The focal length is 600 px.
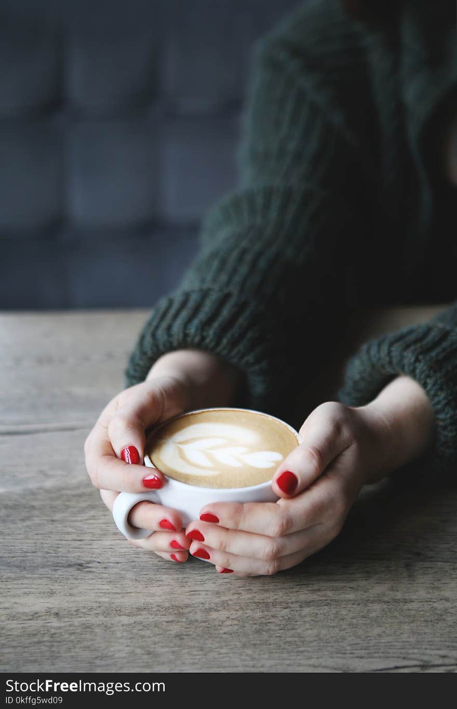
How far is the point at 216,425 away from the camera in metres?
0.46

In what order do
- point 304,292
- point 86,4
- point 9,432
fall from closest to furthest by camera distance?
point 9,432 < point 304,292 < point 86,4

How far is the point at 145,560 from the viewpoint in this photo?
44cm

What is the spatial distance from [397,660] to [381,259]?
718mm

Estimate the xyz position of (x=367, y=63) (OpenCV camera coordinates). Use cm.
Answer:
(21, -43, 90)

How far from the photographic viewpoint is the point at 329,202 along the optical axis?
0.83 m

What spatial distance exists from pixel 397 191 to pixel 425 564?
25.7 inches

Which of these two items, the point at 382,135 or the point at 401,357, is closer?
the point at 401,357

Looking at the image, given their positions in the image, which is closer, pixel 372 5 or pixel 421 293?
pixel 372 5

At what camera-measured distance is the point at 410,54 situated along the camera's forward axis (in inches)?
32.8

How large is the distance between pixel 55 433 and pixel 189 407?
0.16 meters

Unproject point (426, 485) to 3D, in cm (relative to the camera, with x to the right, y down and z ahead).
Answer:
(17, 11, 52)

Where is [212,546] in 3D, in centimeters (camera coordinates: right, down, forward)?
(-1, 13, 40)

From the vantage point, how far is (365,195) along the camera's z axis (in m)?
0.92

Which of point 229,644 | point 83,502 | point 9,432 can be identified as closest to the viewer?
point 229,644

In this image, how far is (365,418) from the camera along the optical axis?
478mm

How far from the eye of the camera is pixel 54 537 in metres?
0.46

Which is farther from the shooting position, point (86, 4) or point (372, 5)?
point (86, 4)

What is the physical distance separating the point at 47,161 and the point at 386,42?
2.51ft

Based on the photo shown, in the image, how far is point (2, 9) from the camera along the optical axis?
1.21 meters

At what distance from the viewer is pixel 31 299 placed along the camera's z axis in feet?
4.72

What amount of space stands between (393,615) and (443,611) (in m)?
0.03

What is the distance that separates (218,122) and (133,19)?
264 mm
